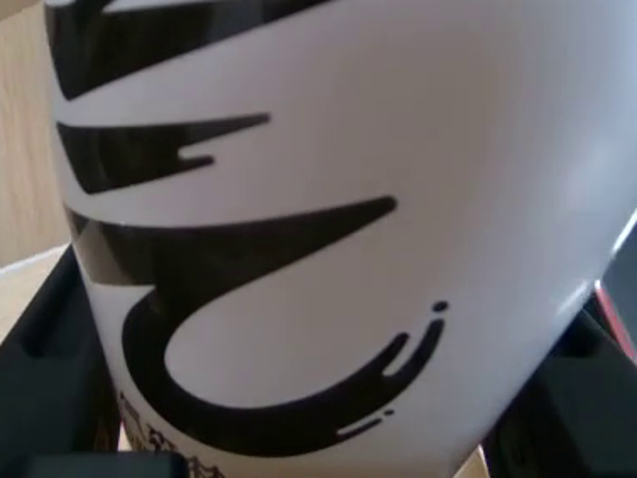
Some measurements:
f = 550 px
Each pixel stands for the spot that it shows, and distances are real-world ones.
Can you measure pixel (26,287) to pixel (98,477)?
35.6 centimetres
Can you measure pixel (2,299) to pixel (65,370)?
35.0 centimetres
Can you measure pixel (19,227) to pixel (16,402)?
106.2 centimetres
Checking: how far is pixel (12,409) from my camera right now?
6.9 centimetres
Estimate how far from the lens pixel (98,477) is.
6.2 centimetres
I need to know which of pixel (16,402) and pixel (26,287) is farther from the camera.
pixel (26,287)
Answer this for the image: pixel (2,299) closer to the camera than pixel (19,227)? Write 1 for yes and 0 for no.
1
